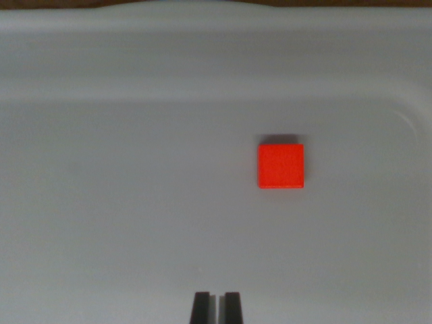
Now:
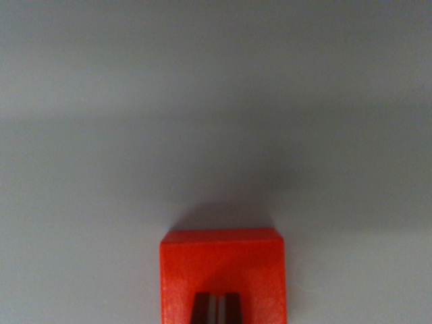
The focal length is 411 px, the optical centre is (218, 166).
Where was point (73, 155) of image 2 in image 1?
[223, 116]
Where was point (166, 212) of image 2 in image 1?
[257, 138]
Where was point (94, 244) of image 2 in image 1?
[230, 150]
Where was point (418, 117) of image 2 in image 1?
[353, 103]
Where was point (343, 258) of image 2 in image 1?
[325, 157]
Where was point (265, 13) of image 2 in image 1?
[296, 64]
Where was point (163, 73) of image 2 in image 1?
[257, 86]
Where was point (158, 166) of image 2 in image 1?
[255, 120]
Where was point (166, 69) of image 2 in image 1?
[258, 84]
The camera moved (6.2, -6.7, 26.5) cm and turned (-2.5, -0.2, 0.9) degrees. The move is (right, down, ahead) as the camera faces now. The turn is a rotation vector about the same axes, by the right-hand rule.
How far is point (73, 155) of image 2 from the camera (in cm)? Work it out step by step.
In image 1: (223, 116)
Lens distortion: small
With the camera's turn undone = (223, 116) rotated by (2.5, 0.2, -0.9) degrees = (224, 98)
Disparity in x = 224 − 73 = 151 px
Pixels from centre = 224 − 218 = 6 px
Depth = (focal length × move right − pixels from centre × move ahead) / disparity = (411 × 6.2 − 6 × 26.5) / 151 = (2548.2 − 159) / 151 = 2389.2 / 151 = 15.8 cm
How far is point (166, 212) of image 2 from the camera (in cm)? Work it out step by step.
In image 1: (257, 138)
Lens distortion: small
With the camera's turn undone = (257, 138) rotated by (2.5, 0.2, -0.9) degrees = (258, 119)
Disparity in y = 119 − 212 = -93 px
Pixels from centre = 119 − 166 = -47 px
Depth = (focal length × move down − pixels from centre × move ahead) / disparity = (411 × (-6.7) − (-47) × 26.5) / (-93) = (-2753.7 − (-1245.5)) / (-93) = -1508.2 / (-93) = 16.2 cm
